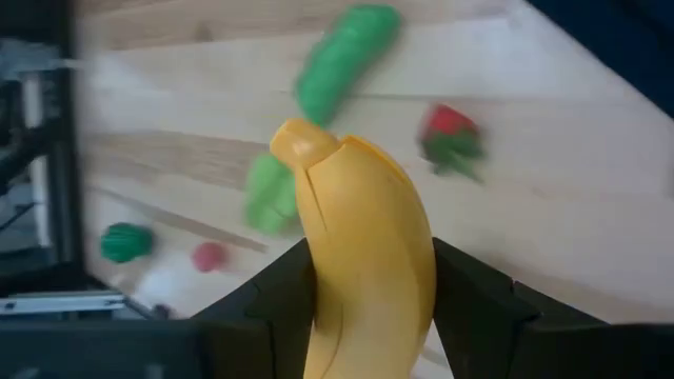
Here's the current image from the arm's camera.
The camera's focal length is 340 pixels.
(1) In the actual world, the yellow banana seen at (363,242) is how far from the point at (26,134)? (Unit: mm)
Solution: Looks like 580 mm.
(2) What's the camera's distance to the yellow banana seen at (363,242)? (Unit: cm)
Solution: Estimated at 7.7 cm.
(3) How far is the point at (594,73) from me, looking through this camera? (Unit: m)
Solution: It's 0.171 m away.
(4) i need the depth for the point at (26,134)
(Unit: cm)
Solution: Around 45.9 cm.
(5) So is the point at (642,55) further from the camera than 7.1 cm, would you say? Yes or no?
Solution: Yes
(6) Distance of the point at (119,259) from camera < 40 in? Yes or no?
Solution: Yes
